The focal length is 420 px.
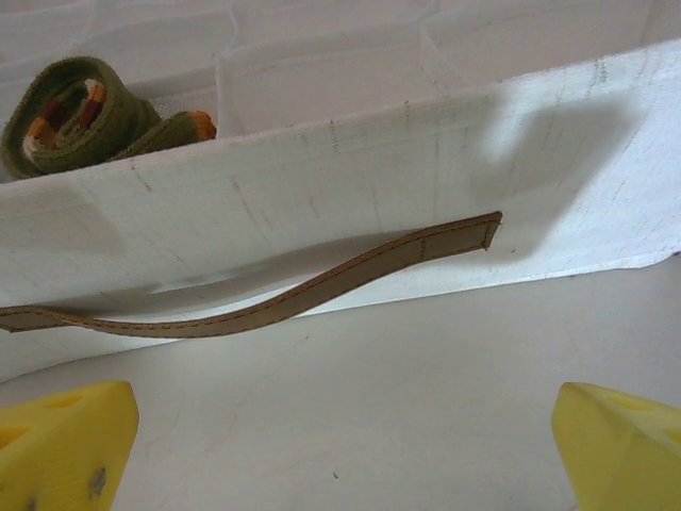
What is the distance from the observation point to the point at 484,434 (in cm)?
14.2

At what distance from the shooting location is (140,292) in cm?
12.7

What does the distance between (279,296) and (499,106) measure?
3.10 inches

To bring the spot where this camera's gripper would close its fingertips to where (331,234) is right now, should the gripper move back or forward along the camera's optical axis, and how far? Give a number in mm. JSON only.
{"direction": "forward", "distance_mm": 24}

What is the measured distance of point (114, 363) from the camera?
0.184m

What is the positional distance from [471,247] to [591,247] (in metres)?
0.048

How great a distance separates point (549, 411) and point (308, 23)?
0.178 meters

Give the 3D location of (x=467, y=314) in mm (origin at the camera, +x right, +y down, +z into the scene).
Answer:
(53, 24, 170)

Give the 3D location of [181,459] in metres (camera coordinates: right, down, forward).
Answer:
(-0.059, 0.076, 0.155)

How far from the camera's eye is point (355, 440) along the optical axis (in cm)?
14.9

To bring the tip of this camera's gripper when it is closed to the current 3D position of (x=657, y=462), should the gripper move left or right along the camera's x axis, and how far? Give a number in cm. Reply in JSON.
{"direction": "right", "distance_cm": 4.9}

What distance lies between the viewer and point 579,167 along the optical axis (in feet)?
0.364

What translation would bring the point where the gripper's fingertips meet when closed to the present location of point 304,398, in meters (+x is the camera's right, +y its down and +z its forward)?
(-0.014, 0.021, 0.067)

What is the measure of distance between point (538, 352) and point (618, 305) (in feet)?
0.127

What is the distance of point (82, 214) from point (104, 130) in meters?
0.034

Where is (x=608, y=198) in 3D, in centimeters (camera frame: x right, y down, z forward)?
(8.0, -1.7, 12.4)

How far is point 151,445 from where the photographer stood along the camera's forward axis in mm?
160

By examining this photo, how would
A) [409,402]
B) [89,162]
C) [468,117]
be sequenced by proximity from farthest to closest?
[409,402]
[89,162]
[468,117]

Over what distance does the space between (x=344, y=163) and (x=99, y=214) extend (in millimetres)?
59

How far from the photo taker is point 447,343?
0.164 metres

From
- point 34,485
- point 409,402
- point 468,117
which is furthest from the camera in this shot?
point 409,402

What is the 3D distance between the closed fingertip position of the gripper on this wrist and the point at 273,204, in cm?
5.1

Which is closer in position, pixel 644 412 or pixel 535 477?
pixel 644 412

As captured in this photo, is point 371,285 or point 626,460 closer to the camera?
point 626,460

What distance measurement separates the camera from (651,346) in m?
0.150

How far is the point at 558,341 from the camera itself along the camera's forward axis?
0.516ft

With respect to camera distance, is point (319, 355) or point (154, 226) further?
point (319, 355)
